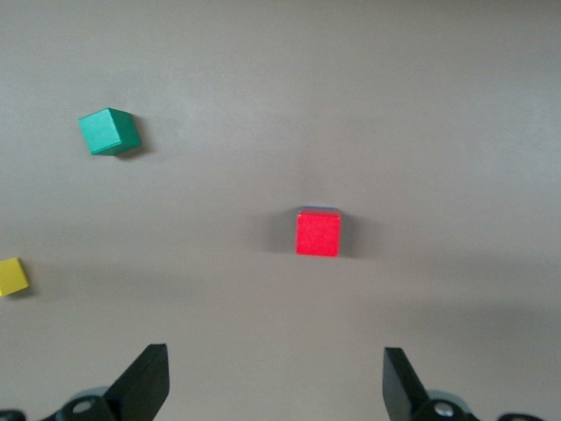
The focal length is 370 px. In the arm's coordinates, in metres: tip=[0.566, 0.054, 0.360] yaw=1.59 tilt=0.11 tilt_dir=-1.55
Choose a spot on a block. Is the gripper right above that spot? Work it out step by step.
Block: at (108, 130)
Going straight down, the gripper lands at: (317, 246)
Error right in the picture ≈ -0.278 m
Error up in the picture ≈ 0.145 m
Picture right, in the arm's axes = (cos(yaw), sin(yaw)) = (cos(1.59), sin(1.59)) = (-0.019, 1.000)
Picture up, in the arm's axes = (-sin(yaw), cos(yaw)) = (-1.000, -0.019)
Move = error right × picture right + error up × picture up = -0.278 × (-0.019, 1.000) + 0.145 × (-1.000, -0.019) = (-0.140, -0.281) m
Target = tip + move = (0.566, 0.054) + (-0.140, -0.281) = (0.426, -0.227) m
Length of the move = √((-0.140)² + (-0.281)²) = 0.314 m
Lined up (within 0.02 m)? 0.314 ≥ 0.02, so no
